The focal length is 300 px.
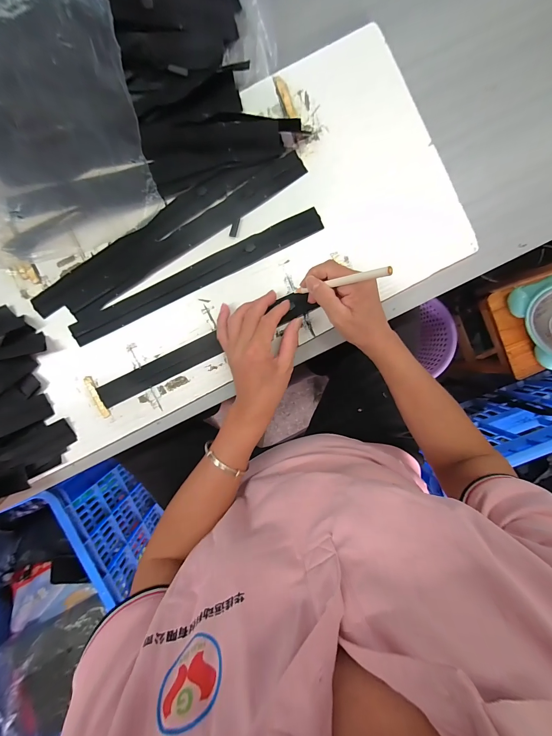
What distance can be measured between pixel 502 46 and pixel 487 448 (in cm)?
51.7

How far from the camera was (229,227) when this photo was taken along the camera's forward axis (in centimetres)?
37.8

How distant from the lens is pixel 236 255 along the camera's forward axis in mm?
379

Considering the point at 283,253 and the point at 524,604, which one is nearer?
the point at 524,604

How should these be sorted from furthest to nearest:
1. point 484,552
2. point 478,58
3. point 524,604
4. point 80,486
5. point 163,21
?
1. point 80,486
2. point 478,58
3. point 163,21
4. point 484,552
5. point 524,604

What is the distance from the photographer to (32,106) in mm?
242

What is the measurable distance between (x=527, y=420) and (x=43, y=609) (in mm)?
1229

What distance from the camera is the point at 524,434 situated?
651 mm

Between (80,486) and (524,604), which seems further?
(80,486)

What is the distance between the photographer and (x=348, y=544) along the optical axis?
0.236 metres

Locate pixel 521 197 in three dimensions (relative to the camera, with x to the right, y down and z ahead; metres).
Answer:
(0.336, -0.234, 0.405)

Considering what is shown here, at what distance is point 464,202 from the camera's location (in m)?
0.400

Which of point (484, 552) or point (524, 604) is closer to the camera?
point (524, 604)

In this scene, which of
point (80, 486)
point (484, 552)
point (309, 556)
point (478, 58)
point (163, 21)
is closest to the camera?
point (484, 552)

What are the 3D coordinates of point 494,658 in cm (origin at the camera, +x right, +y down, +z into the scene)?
(11.7, 15.5, 15.8)

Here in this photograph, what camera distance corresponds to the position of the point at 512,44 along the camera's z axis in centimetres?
38.1

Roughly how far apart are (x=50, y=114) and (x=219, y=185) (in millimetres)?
169

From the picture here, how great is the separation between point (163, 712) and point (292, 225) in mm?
453

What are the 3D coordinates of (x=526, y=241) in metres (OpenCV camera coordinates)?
(0.342, -0.172, 0.404)

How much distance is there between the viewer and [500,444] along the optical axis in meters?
0.647

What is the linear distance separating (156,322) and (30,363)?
16.8 centimetres

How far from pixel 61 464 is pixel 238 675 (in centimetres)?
34.7

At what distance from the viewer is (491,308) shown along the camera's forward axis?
2.344ft
